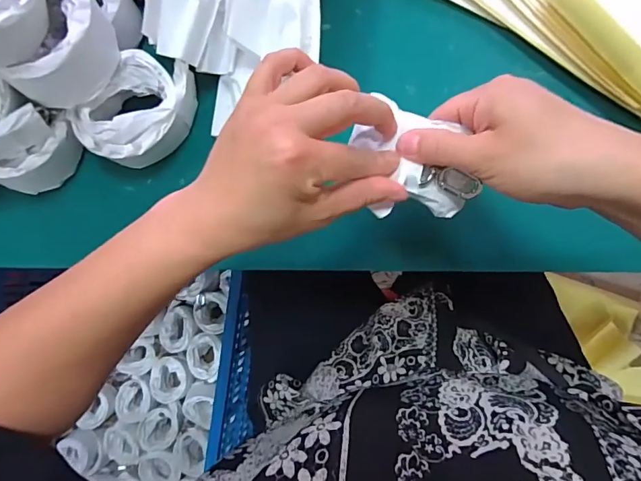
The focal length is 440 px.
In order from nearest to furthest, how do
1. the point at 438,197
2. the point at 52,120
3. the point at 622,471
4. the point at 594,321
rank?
the point at 622,471 < the point at 438,197 < the point at 52,120 < the point at 594,321

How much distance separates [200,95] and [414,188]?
9.90 inches

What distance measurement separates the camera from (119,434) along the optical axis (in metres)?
1.052

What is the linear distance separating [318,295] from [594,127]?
0.432 meters

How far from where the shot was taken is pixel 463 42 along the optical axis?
397 mm

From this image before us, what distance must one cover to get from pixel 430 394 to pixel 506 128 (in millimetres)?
163

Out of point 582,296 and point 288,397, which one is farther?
point 582,296

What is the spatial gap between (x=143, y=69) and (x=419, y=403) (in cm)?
34.8

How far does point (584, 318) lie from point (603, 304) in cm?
7.3

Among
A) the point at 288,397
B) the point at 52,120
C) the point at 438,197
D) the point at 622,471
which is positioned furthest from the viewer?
the point at 288,397

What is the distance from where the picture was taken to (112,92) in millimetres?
390

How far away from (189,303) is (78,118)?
2.375ft

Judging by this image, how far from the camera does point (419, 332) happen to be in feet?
1.474

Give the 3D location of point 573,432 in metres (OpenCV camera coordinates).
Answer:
(0.132, 0.100, 0.235)

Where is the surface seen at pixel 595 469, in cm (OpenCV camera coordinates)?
(13.1, 10.9, 21.4)

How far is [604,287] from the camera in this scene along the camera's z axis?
1.052 meters

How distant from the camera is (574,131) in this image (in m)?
0.217

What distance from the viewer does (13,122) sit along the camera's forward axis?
1.148 feet

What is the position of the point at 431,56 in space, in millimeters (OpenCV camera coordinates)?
(101, -167, 404)

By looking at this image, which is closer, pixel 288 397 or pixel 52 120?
pixel 52 120

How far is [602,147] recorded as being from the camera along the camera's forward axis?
0.701 feet

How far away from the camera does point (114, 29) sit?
0.377m

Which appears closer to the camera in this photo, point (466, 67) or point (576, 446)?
point (576, 446)
